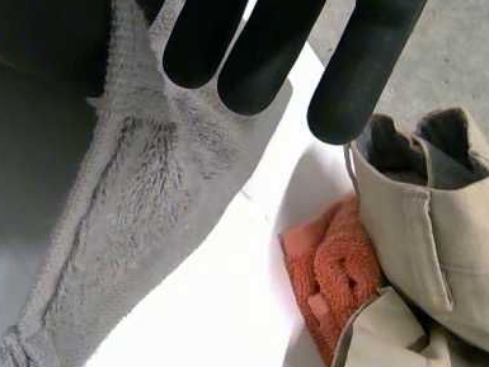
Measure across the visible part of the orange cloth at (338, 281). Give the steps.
Physical size ≈ 5.2 cm
Opposite edges: (295, 296), (380, 267)
Apparent size = √((380 − 295)² + (296 − 267)²) = 90 px
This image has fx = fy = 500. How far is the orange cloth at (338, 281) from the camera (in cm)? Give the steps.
Depth = focal length × physical size / apparent size = 500 × 5.2 / 90 = 28.9 cm
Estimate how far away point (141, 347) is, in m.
0.19
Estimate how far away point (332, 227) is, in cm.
30.5
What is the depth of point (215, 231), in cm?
26.0
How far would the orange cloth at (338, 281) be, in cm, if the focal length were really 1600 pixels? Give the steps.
Depth = focal length × physical size / apparent size = 1600 × 5.2 / 90 = 92.4 cm
